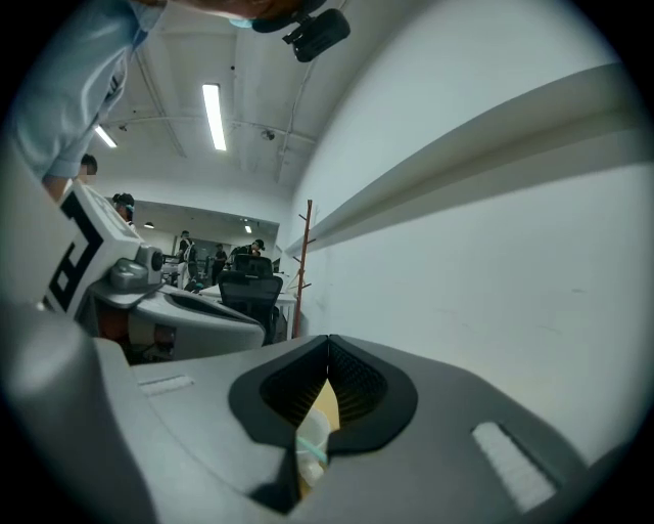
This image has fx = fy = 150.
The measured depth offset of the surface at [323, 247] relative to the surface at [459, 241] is 1.06 m.
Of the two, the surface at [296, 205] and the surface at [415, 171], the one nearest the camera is the surface at [415, 171].
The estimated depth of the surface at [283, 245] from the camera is 3.21 m.
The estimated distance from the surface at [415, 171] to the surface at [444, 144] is 0.16 m.
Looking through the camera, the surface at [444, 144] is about 0.33 m away.
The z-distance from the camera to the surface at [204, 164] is 2.59 m.
